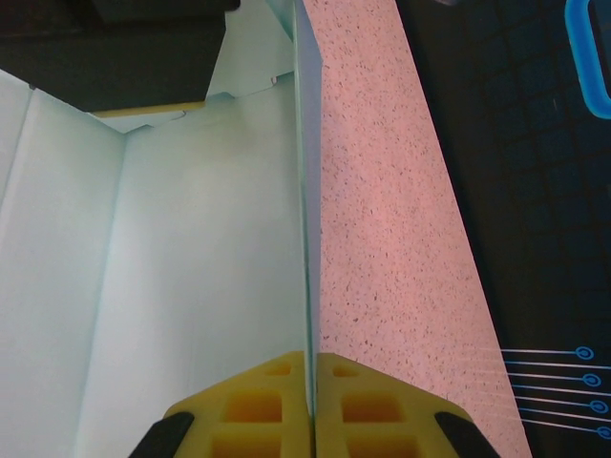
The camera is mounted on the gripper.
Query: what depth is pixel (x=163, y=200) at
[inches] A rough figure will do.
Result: approximately 7 inches
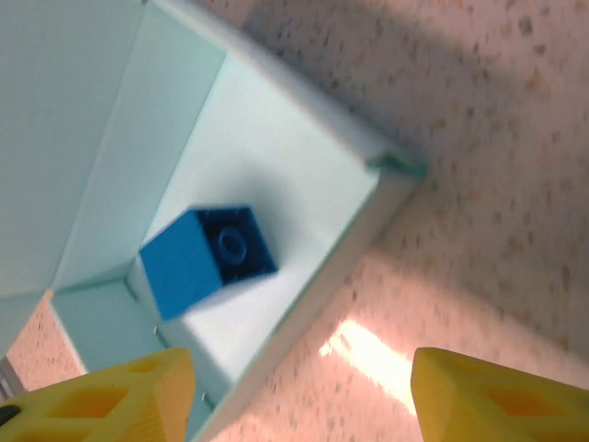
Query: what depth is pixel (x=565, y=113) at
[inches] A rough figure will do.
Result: approximately 4 inches
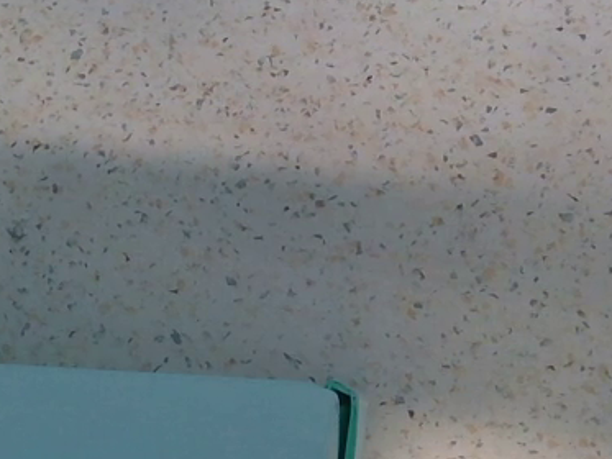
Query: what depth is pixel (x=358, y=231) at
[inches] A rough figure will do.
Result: approximately 9 inches
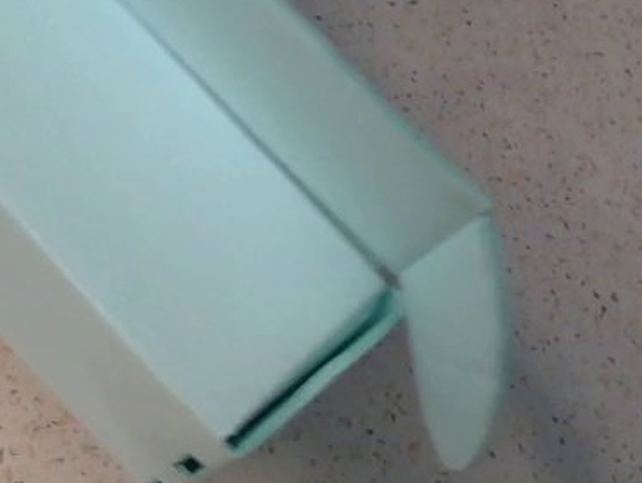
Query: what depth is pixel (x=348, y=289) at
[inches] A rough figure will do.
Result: approximately 4 inches
